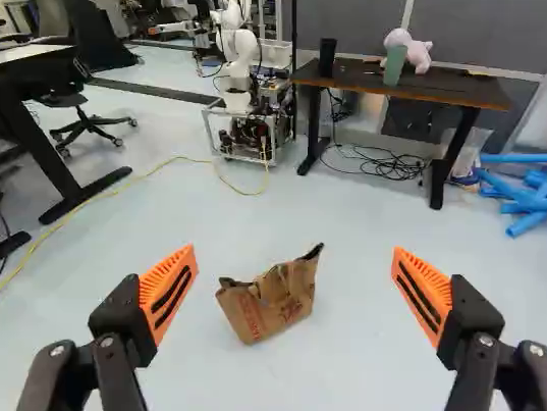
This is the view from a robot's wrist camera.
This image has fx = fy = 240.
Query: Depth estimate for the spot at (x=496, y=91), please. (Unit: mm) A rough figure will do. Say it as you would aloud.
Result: one thousand seventy millimetres
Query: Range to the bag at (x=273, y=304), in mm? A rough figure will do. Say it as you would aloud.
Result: eight hundred forty-three millimetres
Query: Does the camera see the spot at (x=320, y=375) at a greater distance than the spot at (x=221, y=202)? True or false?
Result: false
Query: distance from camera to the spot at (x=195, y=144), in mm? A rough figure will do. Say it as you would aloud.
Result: two thousand fifty-three millimetres
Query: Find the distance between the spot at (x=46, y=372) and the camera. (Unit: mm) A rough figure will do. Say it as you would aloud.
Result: one hundred millimetres
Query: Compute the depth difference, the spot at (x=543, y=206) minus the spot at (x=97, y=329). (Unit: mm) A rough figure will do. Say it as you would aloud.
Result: one thousand twenty-five millimetres
